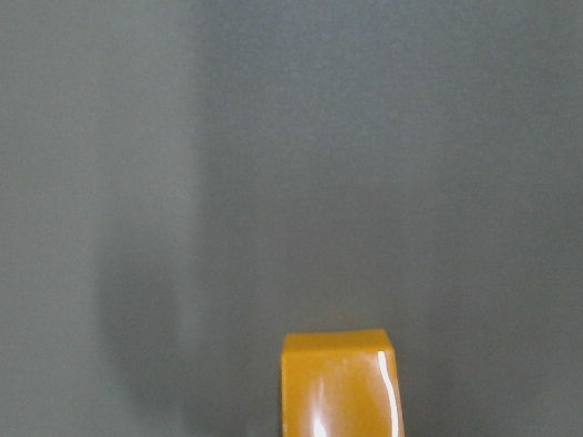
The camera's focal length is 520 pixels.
Is the gap between the camera and the spot at pixel (103, 339) smaller than 40 cm?
1. No
2. Yes

2. Yes

Is the gap between the camera and the spot at pixel (42, 86) smaller than 10 cm?
1. Yes
2. No

2. No

Is the gap between the camera and the spot at pixel (502, 331) smaller than 9.3 cm?
1. Yes
2. No

2. No

